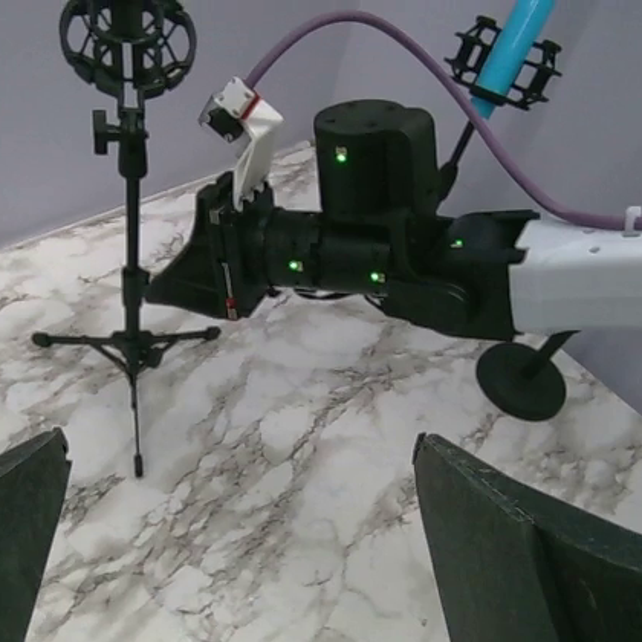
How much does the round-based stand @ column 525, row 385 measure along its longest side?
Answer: It's 10.6cm long.
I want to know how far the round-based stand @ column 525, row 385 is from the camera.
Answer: The camera is 70.6cm from the round-based stand @ column 525, row 385.
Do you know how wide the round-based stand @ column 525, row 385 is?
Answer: Something like 7.3cm.
